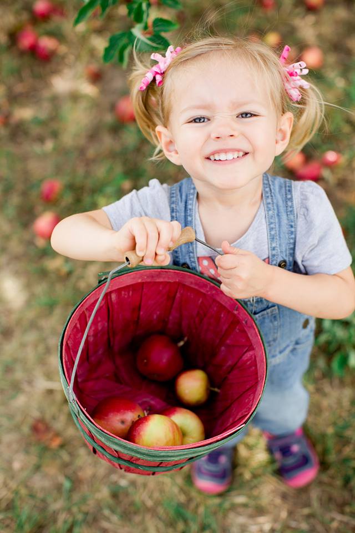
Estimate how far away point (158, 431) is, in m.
1.185
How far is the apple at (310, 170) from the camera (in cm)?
230.1
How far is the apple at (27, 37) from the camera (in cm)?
277.5
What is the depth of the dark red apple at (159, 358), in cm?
142.2
